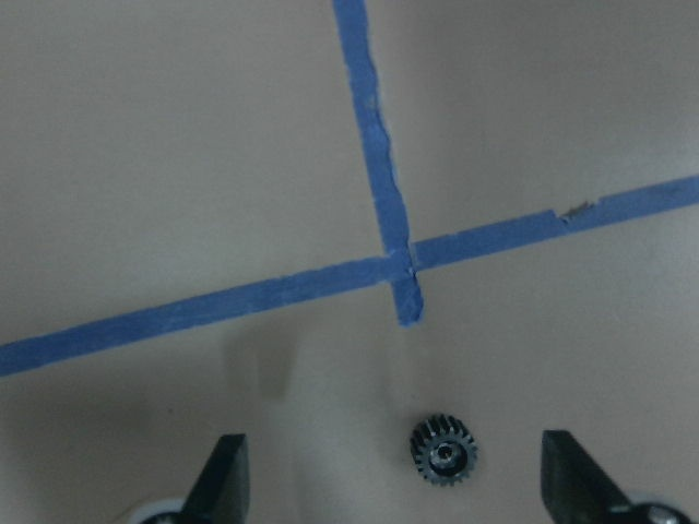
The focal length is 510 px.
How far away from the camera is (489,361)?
0.179 meters

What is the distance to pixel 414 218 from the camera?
0.550ft

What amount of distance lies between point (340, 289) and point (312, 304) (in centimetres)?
1.0

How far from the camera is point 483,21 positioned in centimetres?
16.0

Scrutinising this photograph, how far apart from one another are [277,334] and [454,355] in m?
0.062

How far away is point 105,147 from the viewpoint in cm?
15.5

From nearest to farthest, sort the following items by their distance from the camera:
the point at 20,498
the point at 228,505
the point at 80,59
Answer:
the point at 228,505
the point at 80,59
the point at 20,498

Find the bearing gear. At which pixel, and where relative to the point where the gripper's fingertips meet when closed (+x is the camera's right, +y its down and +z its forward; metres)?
[446,449], offset (0.020, 0.007, 0.016)

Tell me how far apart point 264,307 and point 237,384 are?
29mm

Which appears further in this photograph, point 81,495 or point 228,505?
point 81,495

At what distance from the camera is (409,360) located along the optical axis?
176 mm

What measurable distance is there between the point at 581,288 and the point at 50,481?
195 mm

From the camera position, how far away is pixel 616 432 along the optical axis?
0.617 ft

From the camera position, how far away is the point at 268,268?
0.166 m

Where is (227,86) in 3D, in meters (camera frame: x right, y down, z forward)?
(-0.039, -0.054, 0.156)

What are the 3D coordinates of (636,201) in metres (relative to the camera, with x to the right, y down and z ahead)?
(0.097, -0.021, 0.174)

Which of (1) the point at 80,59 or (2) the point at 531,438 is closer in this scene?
(1) the point at 80,59

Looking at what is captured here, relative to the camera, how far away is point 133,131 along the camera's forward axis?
0.155m
